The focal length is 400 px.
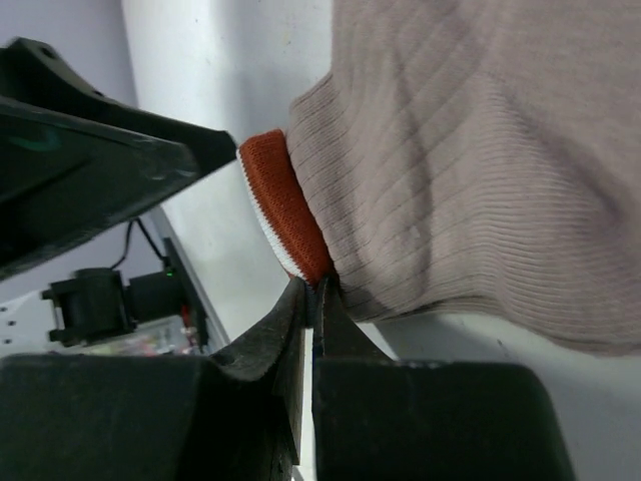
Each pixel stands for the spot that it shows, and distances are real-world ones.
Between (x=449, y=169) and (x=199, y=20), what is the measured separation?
237 millimetres

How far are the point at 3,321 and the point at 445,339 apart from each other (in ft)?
1.576

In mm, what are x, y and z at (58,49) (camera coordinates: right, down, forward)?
(-402, -281, 579)

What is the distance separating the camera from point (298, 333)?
92 millimetres

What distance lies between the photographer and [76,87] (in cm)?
19.4

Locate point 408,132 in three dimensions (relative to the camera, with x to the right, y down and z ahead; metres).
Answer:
(0.018, -0.024, 0.089)

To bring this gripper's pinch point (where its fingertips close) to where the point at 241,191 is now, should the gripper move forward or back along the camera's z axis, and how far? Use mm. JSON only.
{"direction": "forward", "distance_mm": 99}

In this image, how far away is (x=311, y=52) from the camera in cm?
14.3

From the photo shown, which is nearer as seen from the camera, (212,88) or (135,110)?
(135,110)

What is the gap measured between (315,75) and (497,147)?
0.092m

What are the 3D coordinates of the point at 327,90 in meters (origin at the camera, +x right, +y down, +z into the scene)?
(-0.001, -0.045, 0.120)

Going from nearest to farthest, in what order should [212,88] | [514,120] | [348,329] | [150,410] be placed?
[150,410]
[514,120]
[348,329]
[212,88]

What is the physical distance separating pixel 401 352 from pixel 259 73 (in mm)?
141

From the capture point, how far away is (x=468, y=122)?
0.076 meters

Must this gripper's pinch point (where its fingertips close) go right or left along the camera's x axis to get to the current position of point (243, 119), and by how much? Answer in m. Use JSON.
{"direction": "left", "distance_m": 0.042}

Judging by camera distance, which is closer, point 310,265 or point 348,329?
point 348,329

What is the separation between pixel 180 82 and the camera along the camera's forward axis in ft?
1.097

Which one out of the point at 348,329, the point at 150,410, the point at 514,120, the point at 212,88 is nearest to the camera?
the point at 150,410

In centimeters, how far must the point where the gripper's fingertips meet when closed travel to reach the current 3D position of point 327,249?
1.6

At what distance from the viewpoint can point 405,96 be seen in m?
0.087

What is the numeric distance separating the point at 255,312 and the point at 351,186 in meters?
0.178

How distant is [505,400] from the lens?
31 millimetres

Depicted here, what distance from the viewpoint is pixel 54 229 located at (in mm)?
147

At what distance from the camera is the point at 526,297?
6.3 cm

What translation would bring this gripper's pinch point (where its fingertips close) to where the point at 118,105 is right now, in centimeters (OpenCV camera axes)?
(-10.0, -8.5, 4.6)

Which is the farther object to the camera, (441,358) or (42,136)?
(42,136)

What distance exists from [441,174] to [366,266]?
4.6 cm
